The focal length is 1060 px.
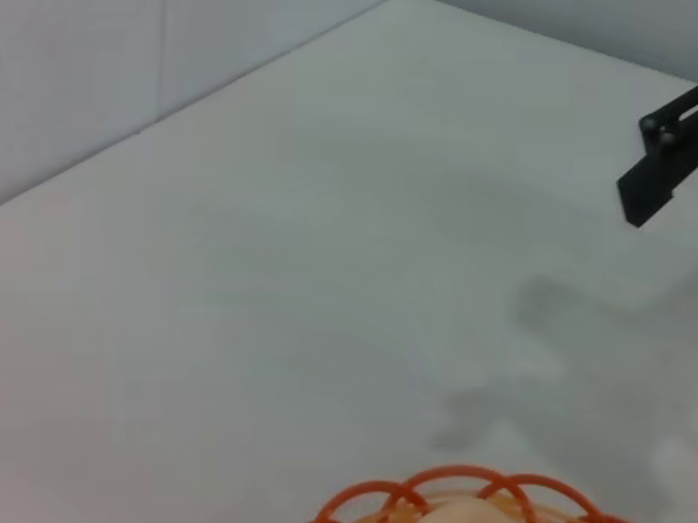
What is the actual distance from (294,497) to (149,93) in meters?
0.303

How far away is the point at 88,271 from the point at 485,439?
20.1 centimetres

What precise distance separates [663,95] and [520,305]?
0.362 m

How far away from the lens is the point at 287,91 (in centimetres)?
71.7

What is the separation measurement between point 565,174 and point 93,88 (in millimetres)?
300

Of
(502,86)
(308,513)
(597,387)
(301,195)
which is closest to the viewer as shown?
(308,513)

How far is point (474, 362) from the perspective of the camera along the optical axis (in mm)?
500

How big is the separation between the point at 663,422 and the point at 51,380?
27.1 cm

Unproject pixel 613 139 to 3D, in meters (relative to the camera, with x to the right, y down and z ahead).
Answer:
(0.186, -0.087, 0.745)

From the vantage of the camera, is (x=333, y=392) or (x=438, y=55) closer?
(x=333, y=392)

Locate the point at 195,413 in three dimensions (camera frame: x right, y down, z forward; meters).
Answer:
(-0.063, 0.062, 0.440)

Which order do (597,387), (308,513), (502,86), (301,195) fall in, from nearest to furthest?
(308,513), (597,387), (301,195), (502,86)

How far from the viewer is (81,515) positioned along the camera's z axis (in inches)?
15.24

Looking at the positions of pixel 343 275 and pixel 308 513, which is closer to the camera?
pixel 308 513

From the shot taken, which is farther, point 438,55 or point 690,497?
point 438,55

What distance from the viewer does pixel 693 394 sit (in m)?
0.509

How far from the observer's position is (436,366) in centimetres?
49.3

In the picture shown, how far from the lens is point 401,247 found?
574 mm

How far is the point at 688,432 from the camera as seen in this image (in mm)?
484

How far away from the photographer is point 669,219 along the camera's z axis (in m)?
0.656

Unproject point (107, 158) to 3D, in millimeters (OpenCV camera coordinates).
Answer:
(-134, -58, 600)

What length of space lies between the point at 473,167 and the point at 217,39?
0.587 ft

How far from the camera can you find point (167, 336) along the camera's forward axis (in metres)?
0.478
